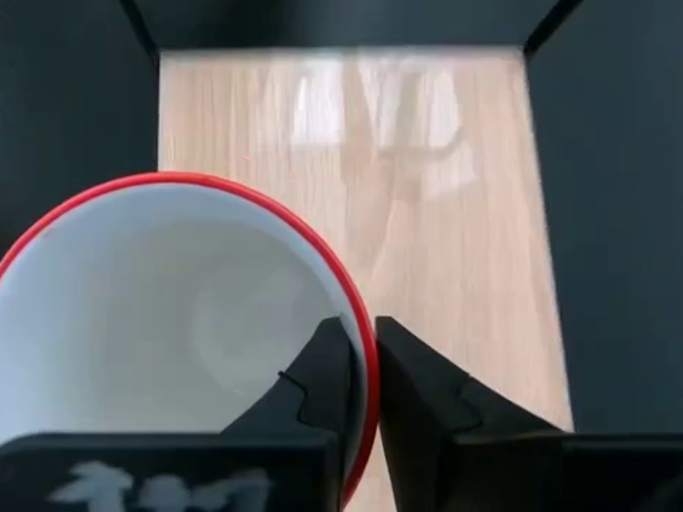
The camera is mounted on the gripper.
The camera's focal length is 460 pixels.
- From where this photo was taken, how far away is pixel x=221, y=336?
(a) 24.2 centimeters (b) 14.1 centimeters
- (b) 14.1 centimeters
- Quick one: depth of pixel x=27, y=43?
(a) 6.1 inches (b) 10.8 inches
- (b) 10.8 inches
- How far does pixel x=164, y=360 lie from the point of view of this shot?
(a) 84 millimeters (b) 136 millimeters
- (b) 136 millimeters
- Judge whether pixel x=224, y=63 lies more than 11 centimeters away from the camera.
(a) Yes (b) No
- (a) Yes
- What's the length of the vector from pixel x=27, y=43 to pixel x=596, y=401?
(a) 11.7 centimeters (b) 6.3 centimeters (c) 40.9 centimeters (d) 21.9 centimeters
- (c) 40.9 centimeters
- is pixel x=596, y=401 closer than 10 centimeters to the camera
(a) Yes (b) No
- (b) No
